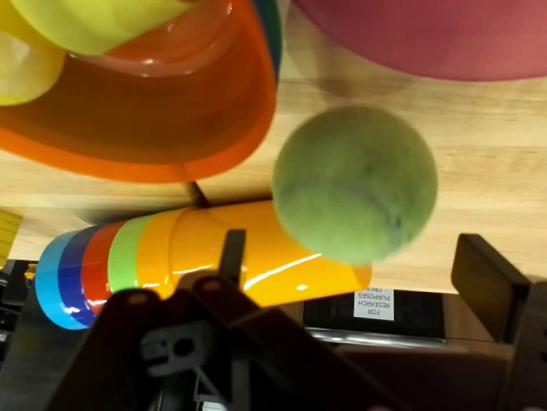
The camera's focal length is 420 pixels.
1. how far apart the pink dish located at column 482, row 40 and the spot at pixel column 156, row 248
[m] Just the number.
0.239
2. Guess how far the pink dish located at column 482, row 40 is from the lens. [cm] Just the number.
11.1
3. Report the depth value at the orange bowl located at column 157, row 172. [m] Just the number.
0.158
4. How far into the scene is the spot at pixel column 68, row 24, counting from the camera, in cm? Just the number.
10.4
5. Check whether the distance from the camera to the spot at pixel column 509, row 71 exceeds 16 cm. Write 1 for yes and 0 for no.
0
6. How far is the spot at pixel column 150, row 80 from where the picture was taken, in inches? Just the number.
6.6
